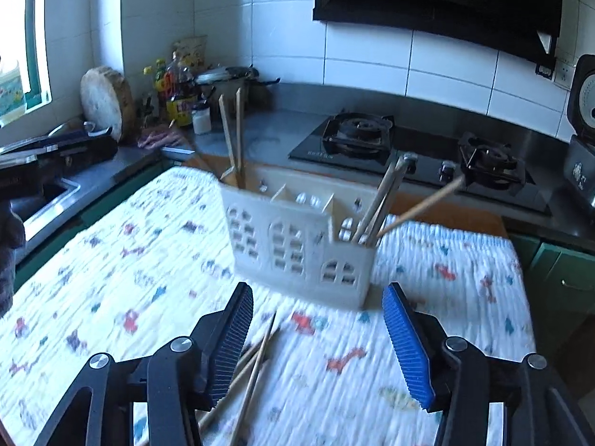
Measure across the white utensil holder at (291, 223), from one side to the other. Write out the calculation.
Physical size ≈ 15.3 cm
Edges: (282, 291), (307, 173)
Apparent size = √((307 − 282)² + (291 − 173)²) = 121 px
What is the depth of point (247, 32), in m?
1.058
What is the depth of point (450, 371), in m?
0.071
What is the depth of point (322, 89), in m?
1.090
